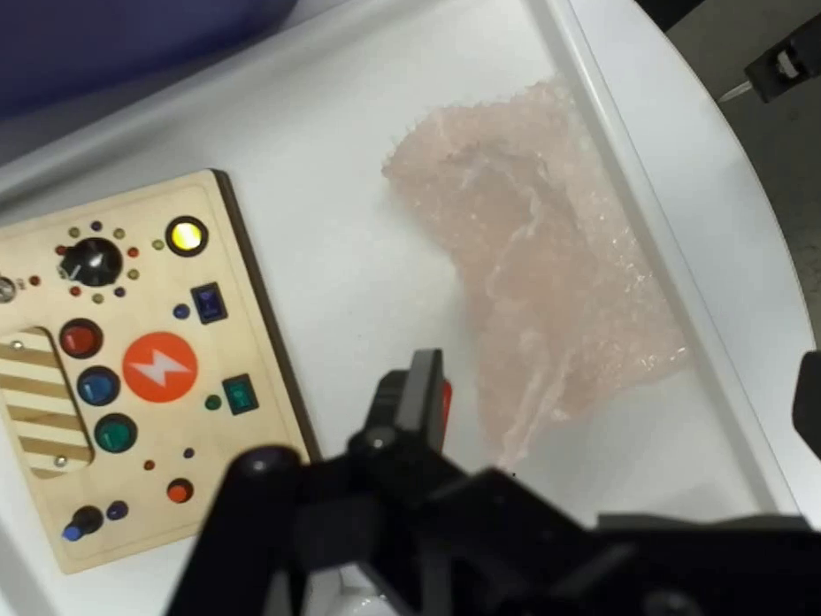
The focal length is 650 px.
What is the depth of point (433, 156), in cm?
38.9
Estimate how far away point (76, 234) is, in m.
0.36
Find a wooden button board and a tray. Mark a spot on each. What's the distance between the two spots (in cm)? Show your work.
Wooden button board: at (130, 367), depth: about 37.2 cm
Tray: at (353, 85), depth: about 38.7 cm
Difference across the image: about 20.8 cm
Depth difference = 38.7 - 37.2 = 1.5 cm
Straight-line distance = sqrt(difference across the image^2 + depth difference^2) = sqrt(20.8^2 + 1.5^2) = 20.9 cm
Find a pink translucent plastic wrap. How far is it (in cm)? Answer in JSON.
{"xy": [547, 271], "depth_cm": 40.0}
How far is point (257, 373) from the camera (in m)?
0.38
